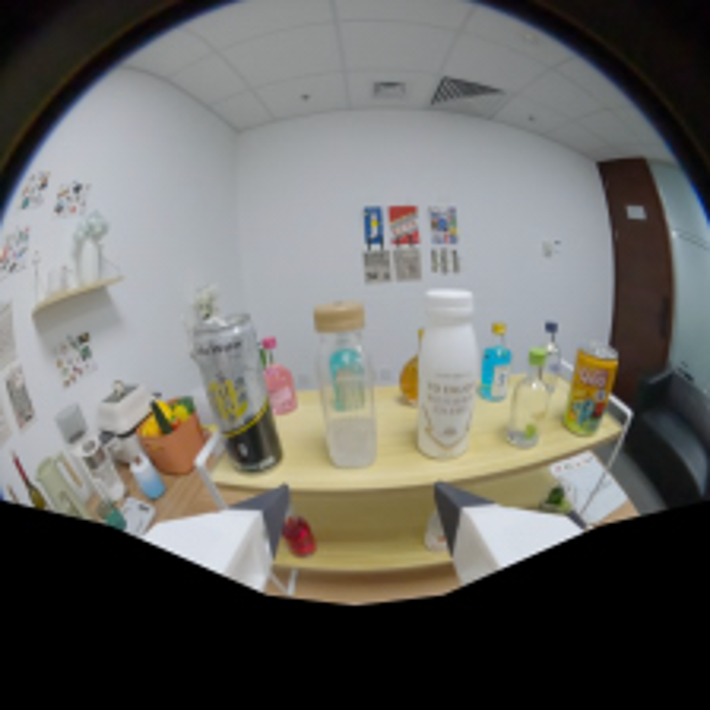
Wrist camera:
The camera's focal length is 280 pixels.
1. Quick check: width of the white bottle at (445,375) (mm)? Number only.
48
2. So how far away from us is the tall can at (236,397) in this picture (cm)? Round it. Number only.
21
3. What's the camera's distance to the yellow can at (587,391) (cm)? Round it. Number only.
20
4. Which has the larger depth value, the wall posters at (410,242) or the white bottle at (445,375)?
wall posters
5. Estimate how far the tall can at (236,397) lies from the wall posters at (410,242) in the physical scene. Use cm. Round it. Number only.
192
